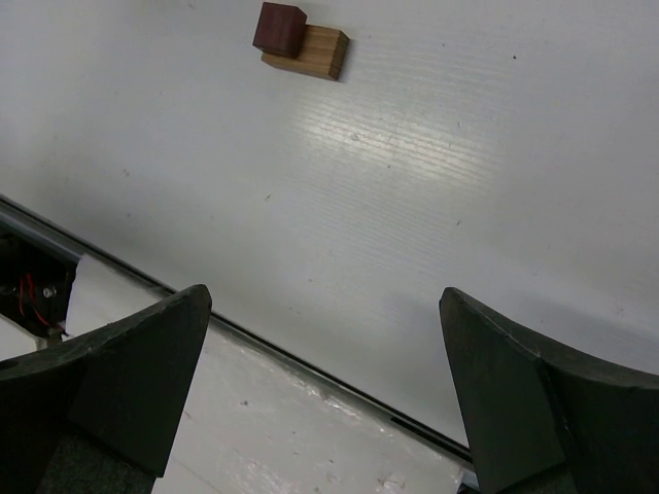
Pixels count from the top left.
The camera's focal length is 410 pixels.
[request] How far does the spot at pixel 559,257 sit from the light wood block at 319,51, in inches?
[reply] 8.0 inches.
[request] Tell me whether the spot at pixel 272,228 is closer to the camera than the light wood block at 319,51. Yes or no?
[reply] No.
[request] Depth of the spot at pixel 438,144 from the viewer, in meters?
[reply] 0.259 meters.
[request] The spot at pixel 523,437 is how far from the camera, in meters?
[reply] 0.082 meters.
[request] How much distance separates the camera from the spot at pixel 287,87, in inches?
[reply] 12.0 inches.
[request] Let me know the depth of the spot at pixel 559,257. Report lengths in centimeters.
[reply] 23.4 centimeters.
